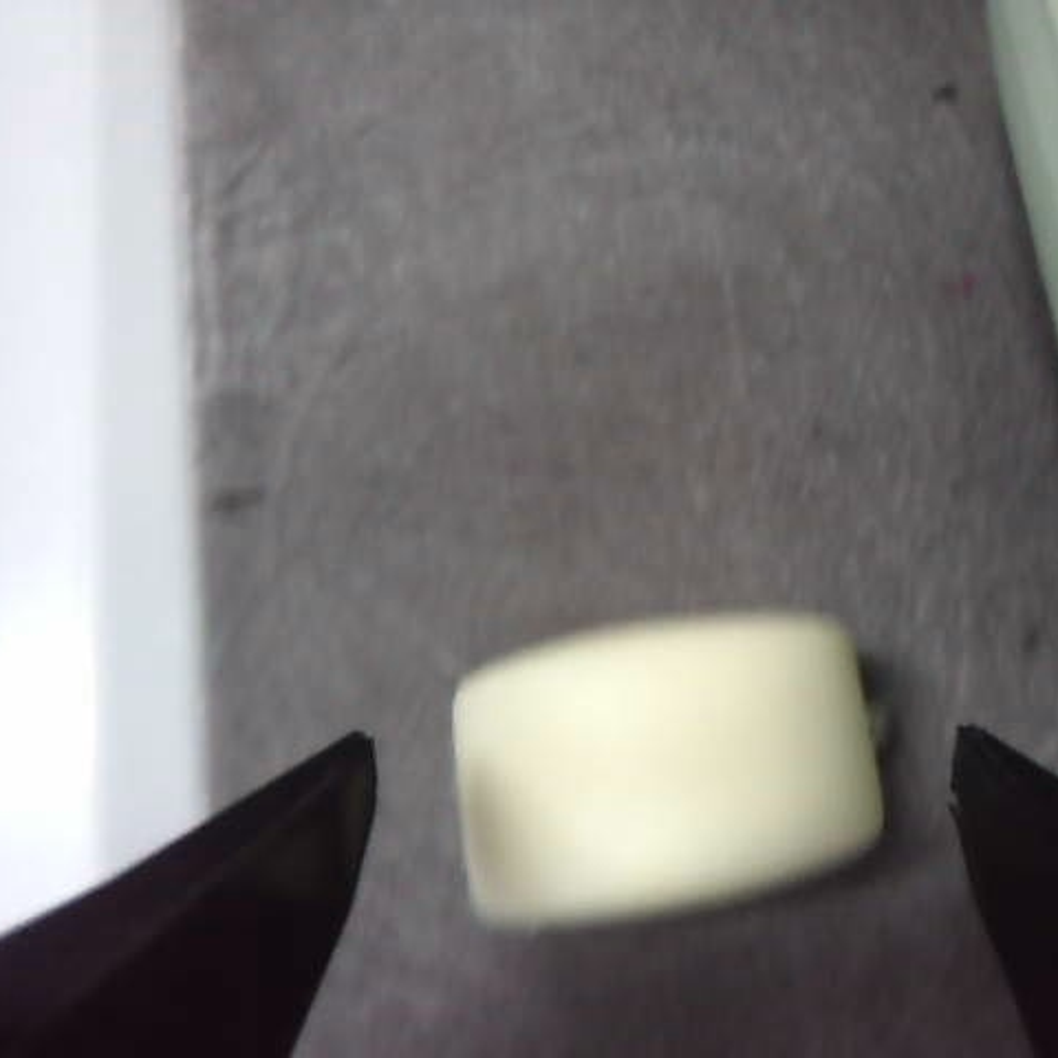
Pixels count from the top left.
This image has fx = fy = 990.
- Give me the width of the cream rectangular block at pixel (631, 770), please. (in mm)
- About 38 mm
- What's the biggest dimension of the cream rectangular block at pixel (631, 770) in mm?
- About 62 mm
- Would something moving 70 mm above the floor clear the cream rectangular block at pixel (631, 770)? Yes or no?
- Yes
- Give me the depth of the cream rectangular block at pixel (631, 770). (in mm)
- About 134 mm
